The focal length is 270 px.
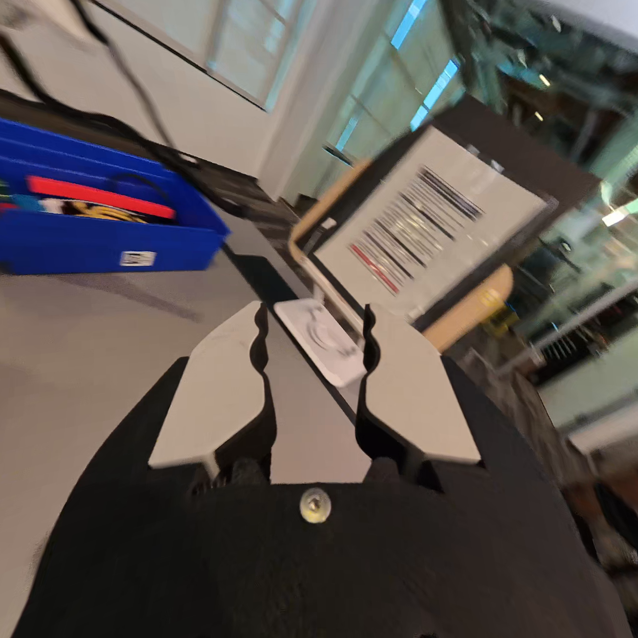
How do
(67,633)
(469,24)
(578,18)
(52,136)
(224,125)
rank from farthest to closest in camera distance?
(469,24) → (224,125) → (578,18) → (52,136) → (67,633)

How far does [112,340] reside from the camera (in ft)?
1.130

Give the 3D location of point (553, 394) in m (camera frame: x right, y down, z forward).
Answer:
(3.265, 1.053, 3.728)

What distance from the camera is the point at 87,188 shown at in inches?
17.96

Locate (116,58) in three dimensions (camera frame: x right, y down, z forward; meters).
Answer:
(-1.491, -1.916, 1.968)

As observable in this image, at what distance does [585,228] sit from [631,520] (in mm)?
4641

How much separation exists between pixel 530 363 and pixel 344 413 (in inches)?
193.68

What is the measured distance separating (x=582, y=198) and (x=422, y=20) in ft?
15.618

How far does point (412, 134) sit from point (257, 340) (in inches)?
19.71

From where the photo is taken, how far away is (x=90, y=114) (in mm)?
350

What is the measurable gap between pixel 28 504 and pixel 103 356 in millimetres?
152

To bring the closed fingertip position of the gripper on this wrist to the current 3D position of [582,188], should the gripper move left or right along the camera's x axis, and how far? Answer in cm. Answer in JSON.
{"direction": "right", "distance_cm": 40.5}

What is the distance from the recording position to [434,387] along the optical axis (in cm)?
8.0

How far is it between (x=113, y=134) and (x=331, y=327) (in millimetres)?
2887

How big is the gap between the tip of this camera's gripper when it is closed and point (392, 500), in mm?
104

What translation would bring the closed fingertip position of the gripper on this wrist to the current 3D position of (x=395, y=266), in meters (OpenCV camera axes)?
(0.129, -0.080, 0.300)

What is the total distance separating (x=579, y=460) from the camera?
3025 millimetres

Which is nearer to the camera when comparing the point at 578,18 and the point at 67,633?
the point at 67,633

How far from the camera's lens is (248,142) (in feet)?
10.065

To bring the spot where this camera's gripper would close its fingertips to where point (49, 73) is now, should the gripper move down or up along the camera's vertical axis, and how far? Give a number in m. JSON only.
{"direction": "up", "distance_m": 1.663}

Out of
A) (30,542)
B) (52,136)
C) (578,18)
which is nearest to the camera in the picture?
(30,542)

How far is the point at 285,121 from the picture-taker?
3095mm

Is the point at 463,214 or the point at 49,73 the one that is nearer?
the point at 463,214

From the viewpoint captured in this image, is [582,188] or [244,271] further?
[244,271]

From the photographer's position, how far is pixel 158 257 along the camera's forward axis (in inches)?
17.33

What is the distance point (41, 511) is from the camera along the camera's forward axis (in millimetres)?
219

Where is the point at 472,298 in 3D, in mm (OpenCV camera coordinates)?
(228, -31, 400)
